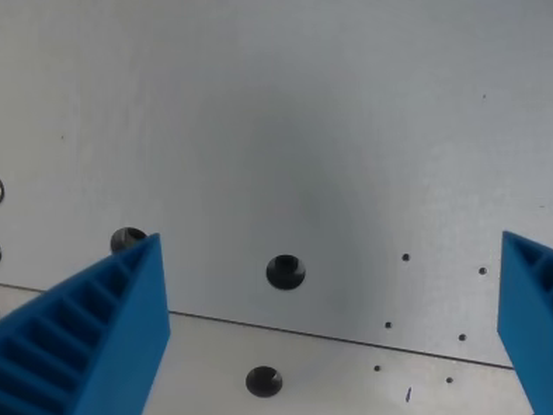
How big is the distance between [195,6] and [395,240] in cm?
13.1

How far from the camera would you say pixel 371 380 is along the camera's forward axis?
16.07 inches

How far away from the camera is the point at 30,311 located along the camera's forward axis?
0.120m

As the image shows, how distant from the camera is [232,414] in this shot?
42.1 cm

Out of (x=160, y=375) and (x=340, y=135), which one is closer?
(x=340, y=135)

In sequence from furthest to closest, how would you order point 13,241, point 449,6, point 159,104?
1. point 13,241
2. point 159,104
3. point 449,6

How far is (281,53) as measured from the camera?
13.70 inches

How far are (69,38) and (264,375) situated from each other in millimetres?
177

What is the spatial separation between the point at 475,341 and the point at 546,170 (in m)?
0.091

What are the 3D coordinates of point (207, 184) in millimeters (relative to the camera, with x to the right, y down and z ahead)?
(-30, -10, 373)

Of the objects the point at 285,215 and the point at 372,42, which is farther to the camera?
the point at 285,215

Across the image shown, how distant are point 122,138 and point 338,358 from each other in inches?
5.66

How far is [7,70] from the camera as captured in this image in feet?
1.176

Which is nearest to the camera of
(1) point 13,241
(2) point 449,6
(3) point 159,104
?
(2) point 449,6

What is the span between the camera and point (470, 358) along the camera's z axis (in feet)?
1.317

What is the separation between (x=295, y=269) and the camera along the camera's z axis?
38.7cm

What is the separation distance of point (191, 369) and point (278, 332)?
0.156ft

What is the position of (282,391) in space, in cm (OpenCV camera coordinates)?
(0.3, 9.1, 41.4)

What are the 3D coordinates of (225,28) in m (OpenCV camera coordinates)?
(-0.020, -0.071, 0.345)

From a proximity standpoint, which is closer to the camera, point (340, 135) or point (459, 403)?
point (340, 135)

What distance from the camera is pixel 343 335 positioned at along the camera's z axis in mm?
400

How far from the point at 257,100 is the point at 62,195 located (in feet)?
0.317

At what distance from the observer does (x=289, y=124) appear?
0.359m
